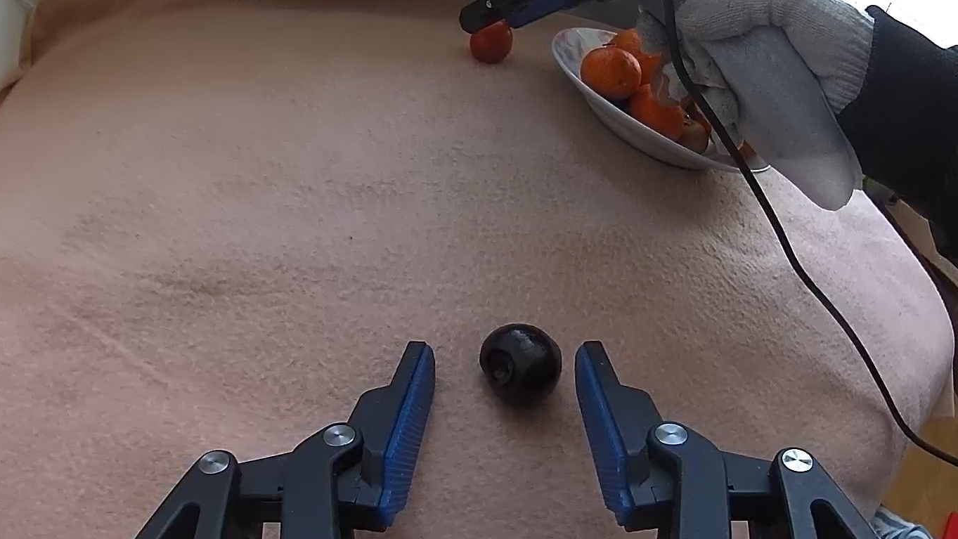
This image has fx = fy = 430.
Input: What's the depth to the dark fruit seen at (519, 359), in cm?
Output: ~11.9cm
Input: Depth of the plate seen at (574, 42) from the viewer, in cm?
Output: ~29.6cm
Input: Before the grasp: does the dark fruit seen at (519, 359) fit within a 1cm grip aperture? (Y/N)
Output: N
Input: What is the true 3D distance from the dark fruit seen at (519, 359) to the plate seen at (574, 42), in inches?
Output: ~10.2in
